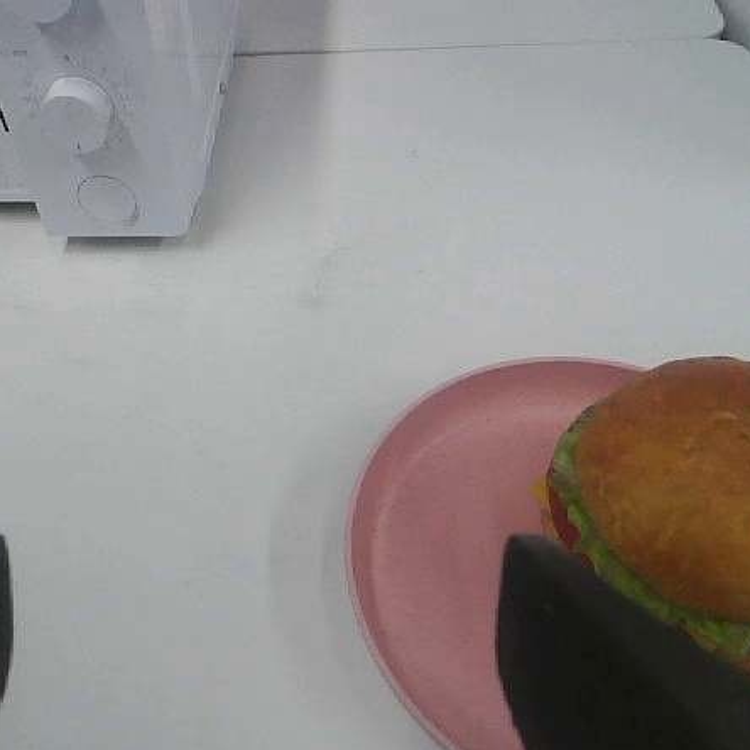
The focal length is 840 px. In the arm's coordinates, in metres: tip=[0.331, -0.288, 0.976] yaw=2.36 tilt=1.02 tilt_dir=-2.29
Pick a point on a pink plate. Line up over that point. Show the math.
Pink plate: pixel (443, 526)
Going straight down, the gripper lands: below the picture
Gap right in the picture ≈ 0.068 m
Gap up in the picture ≈ 0.130 m
Picture right, in the arm's axes = (cos(yaw), sin(yaw)) = (cos(2.36), sin(2.36)) = (-0.710, 0.704)
Picture up, in the arm's axes = (-sin(yaw), cos(yaw)) = (-0.704, -0.710)
Move = gap right × picture right + gap up × picture up = 0.068 × (-0.710, 0.704) + 0.130 × (-0.704, -0.710) = (-0.140, -0.044) m
Target = tip + move = (0.331, -0.288) + (-0.140, -0.044) = (0.191, -0.332) m
Length of the move = √((-0.140)² + (-0.044)²) = 0.147 m
Lined up before the move (within 0.02 m)? 0.147 ≥ 0.02, so no
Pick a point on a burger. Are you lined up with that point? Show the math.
Burger: pixel (688, 497)
Going straight down, the gripper lands: below the picture
Gap right in the picture ≈ 0.128 m
Gap up in the picture ≈ 0.084 m
Picture right, in the arm's axes = (cos(yaw), sin(yaw)) = (cos(2.36), sin(2.36)) = (-0.710, 0.704)
Picture up, in the arm's axes = (-sin(yaw), cos(yaw)) = (-0.704, -0.710)
Move = gap right × picture right + gap up × picture up = 0.128 × (-0.710, 0.704) + 0.084 × (-0.704, -0.710) = (-0.150, 0.030) m
Target = tip + move = (0.331, -0.288) + (-0.150, 0.030) = (0.181, -0.258) m
Length of the move = √((-0.150)² + 0.030²) = 0.153 m
Lined up (within 0.02 m)? 0.153 ≥ 0.02, so no
